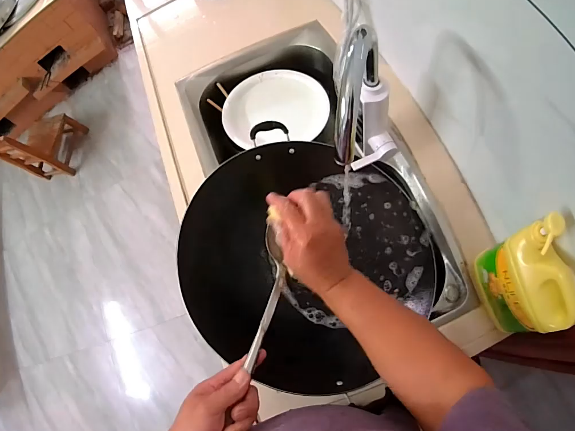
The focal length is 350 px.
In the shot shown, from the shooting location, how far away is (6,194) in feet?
5.838

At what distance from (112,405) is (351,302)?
4.629 ft

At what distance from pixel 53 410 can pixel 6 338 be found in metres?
0.596

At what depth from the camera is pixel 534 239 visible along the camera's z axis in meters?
0.362

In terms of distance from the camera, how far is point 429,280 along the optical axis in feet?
1.987

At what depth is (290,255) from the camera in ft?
1.546

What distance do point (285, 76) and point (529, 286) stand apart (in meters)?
0.708

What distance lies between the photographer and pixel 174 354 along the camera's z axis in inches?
50.32

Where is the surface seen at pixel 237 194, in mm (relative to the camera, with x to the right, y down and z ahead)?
(-88, -38, 616)

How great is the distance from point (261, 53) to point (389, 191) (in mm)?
442

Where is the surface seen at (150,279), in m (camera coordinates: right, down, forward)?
(-0.569, 0.268, 1.372)

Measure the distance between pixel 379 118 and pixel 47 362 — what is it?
1.975 metres

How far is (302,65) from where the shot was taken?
2.548 feet

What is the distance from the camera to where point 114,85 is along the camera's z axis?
187.0 cm

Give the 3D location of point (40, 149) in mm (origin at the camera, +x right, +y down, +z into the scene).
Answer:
(-1355, -399, 1580)

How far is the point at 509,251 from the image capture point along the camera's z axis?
403 millimetres

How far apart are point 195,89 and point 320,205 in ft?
1.671

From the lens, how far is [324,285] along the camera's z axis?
1.481ft
